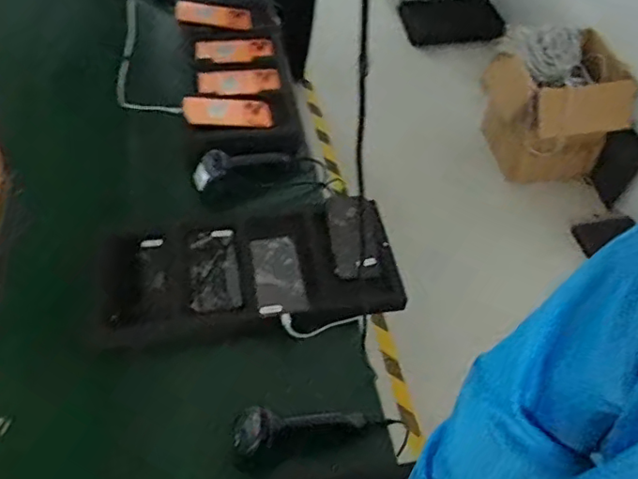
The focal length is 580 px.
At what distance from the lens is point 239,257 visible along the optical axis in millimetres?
962

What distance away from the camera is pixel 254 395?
85.7cm

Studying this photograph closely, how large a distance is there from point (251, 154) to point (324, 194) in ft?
0.52

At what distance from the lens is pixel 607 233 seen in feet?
5.35

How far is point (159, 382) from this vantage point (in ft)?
2.79

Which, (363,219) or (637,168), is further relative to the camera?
(637,168)

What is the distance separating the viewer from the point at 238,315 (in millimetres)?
888

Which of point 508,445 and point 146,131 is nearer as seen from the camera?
point 508,445

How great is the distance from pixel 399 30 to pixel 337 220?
1.89m

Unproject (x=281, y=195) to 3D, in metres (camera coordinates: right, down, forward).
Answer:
(-0.069, -0.081, 1.084)

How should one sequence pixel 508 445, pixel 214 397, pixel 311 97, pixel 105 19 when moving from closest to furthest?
1. pixel 508 445
2. pixel 214 397
3. pixel 105 19
4. pixel 311 97

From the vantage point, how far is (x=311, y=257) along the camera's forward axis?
3.178 ft

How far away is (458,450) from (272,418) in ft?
1.17

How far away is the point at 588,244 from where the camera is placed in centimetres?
164.7

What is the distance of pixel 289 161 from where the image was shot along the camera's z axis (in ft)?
3.65

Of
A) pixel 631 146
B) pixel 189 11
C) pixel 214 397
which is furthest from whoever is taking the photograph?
pixel 631 146

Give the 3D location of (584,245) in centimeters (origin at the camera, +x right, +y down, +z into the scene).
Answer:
(75.7, 1.7, 165.8)

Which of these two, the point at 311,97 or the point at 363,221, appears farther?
the point at 311,97

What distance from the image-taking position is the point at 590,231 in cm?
162.5

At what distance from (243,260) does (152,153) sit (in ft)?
0.91

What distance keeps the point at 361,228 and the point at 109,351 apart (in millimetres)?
443

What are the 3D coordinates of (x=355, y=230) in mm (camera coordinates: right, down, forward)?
(61, -15, 988)

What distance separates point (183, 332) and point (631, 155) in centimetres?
136.0
